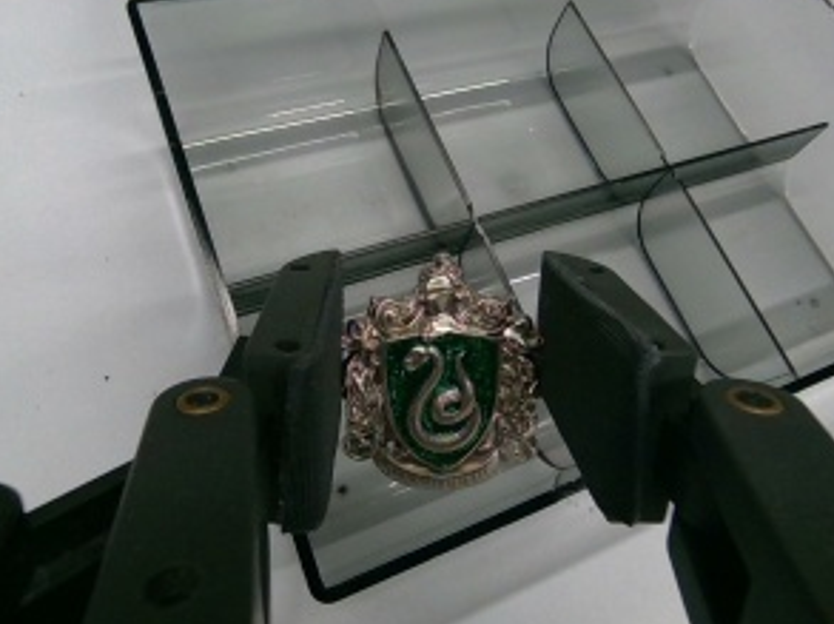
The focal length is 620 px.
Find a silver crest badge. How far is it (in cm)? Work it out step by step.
Location: (436, 374)
Endpoints: (348, 370), (530, 370)
Size in pixels = 530 - 348 = 182 px
Physical size ≈ 2.8 cm
Depth = focal length × physical size / size in pixels = 620 × 2.8 / 182 = 9.5 cm
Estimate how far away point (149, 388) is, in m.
0.142
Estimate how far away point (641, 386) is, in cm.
7.4
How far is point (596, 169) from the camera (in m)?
0.187
